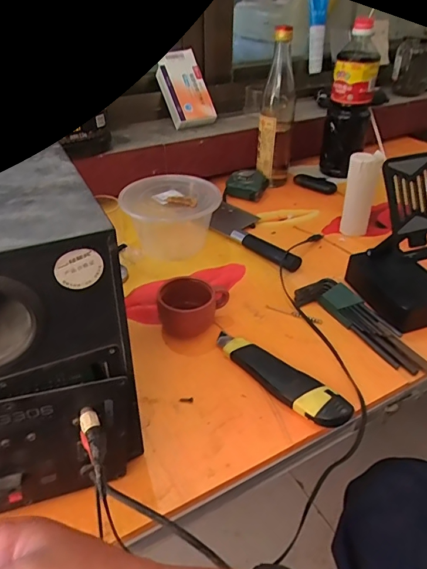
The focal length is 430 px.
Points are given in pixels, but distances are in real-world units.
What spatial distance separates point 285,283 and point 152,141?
34.3 cm

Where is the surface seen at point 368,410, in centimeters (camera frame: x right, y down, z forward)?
(15.3, 12.5, 42.5)

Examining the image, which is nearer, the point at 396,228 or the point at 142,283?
the point at 396,228

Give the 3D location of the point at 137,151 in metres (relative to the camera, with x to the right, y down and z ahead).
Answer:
(-0.124, -0.216, 0.700)

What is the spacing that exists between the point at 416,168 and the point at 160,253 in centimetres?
34.9

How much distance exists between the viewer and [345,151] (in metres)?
0.80

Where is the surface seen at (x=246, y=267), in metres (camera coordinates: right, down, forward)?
(0.047, -0.024, 0.604)

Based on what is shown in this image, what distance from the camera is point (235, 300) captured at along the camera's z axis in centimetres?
53.9

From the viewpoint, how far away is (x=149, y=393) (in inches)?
16.73

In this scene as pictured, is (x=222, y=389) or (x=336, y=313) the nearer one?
(x=222, y=389)

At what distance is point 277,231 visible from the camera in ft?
2.24

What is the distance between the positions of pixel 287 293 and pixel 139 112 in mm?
490

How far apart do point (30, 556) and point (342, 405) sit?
0.29 metres

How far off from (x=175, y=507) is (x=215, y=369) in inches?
5.84

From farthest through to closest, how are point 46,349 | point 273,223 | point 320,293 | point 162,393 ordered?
1. point 273,223
2. point 320,293
3. point 162,393
4. point 46,349

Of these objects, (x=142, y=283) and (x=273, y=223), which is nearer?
(x=142, y=283)

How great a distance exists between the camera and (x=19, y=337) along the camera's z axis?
270mm

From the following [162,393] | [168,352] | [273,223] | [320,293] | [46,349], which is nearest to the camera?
[46,349]

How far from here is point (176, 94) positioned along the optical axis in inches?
29.86

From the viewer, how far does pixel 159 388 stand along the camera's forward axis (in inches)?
16.98

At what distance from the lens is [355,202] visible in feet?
2.12

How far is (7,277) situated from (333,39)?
3.117 ft

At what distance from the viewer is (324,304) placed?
20.88 inches
